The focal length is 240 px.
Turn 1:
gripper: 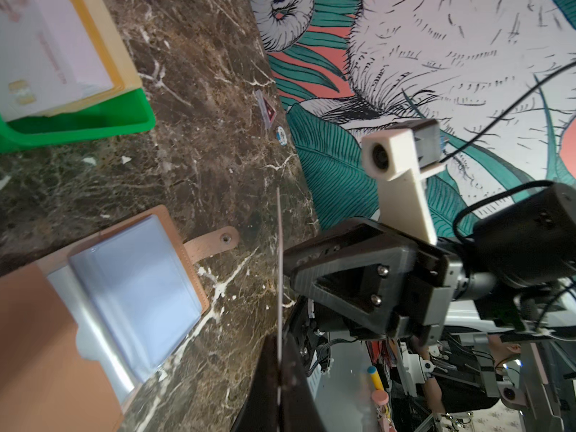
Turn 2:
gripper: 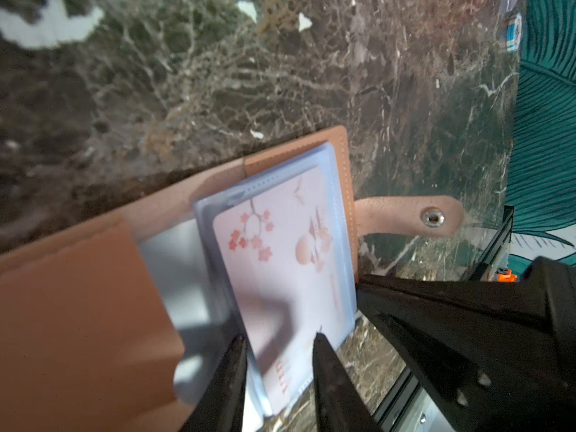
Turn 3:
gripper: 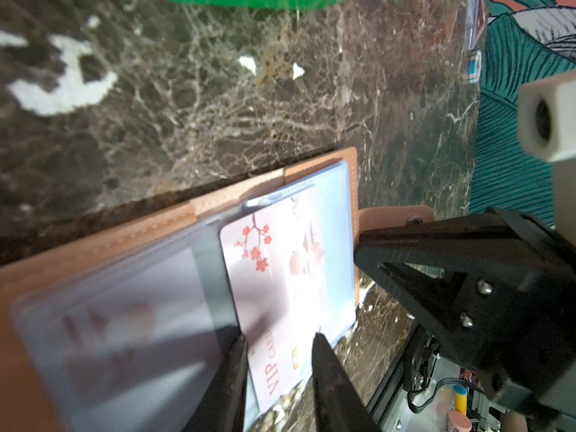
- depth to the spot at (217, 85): 8.3 cm.
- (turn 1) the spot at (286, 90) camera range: 66.8 cm.
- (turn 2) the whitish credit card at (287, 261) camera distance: 9.9 cm.
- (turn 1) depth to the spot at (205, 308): 23.6 cm.
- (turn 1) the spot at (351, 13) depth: 57.3 cm.
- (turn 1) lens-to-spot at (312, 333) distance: 41.3 cm.
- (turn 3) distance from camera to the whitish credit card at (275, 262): 10.2 cm.
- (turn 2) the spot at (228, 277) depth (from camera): 8.3 cm.
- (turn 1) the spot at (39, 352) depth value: 11.5 cm.
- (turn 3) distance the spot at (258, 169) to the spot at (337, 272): 7.3 cm.
